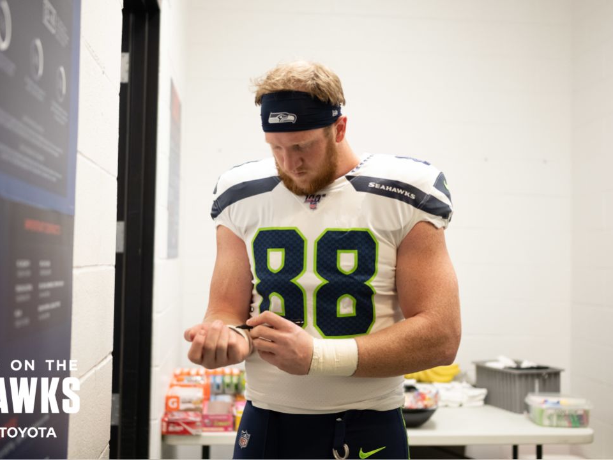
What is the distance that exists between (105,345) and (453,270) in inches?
34.8

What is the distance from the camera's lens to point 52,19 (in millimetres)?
954

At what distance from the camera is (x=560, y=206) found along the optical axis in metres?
3.84

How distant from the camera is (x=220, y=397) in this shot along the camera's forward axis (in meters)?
2.93

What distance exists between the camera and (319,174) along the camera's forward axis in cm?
143

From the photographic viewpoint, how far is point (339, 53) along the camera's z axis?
12.4 feet

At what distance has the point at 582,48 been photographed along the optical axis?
12.4 feet

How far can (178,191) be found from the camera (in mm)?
3306

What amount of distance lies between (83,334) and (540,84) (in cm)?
354

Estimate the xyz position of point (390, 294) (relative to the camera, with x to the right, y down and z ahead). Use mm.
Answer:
(207, 160, 1436)

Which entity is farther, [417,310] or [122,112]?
[122,112]

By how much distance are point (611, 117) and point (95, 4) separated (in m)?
3.17

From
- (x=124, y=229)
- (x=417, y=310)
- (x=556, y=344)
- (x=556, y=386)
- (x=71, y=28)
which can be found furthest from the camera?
(x=556, y=344)

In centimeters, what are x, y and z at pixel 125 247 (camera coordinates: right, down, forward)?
(-73, 7, 232)

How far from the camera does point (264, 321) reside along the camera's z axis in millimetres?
1267

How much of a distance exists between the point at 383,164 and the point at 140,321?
1374 millimetres

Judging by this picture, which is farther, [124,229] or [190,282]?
[190,282]

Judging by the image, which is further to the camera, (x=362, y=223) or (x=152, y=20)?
(x=152, y=20)

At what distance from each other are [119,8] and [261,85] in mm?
436

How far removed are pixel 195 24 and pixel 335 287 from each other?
9.32 feet

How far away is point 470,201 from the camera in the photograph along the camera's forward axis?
3805 mm

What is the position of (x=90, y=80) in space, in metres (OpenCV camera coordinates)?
(-0.46, -0.32, 1.22)

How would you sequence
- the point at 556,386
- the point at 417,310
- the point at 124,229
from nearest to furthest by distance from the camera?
the point at 417,310 < the point at 124,229 < the point at 556,386
